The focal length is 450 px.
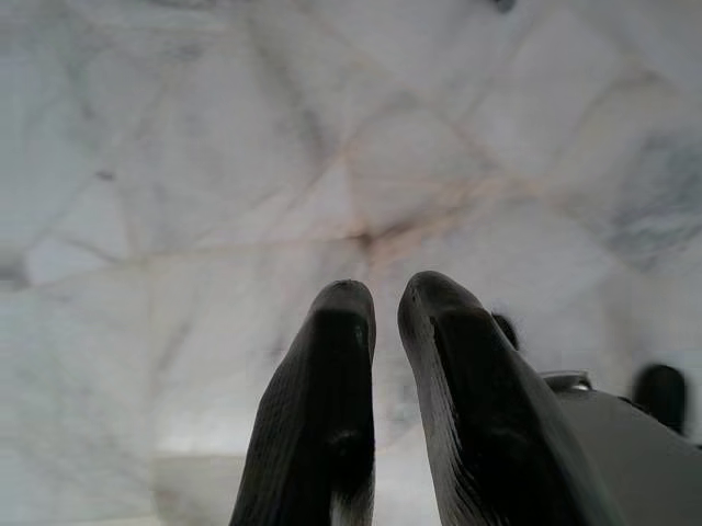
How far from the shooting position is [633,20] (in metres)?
0.79

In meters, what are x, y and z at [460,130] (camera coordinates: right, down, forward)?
(0.166, -0.212, 0.709)

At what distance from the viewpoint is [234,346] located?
27.90 inches

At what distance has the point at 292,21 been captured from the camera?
81.2cm

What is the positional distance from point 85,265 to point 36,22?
50.2 cm

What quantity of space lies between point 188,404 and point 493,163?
61.5cm

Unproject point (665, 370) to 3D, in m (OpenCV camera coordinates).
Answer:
(0.430, 0.148, 0.618)

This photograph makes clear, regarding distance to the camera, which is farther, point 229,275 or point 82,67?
point 82,67

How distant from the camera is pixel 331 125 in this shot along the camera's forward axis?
0.75 meters

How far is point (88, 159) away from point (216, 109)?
0.26 m

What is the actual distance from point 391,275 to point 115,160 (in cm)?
55.5

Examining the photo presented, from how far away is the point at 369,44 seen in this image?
2.565 ft

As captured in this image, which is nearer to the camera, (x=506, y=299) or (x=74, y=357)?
(x=506, y=299)

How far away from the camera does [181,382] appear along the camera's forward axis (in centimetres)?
72.1

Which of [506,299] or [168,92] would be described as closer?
[506,299]

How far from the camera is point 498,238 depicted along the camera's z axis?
671mm

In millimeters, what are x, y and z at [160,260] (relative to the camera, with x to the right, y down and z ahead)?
(-339, -7, 774)

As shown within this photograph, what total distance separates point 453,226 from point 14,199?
811 millimetres

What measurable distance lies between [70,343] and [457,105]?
782 mm

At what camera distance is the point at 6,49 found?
0.87m

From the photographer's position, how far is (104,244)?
80.0 centimetres
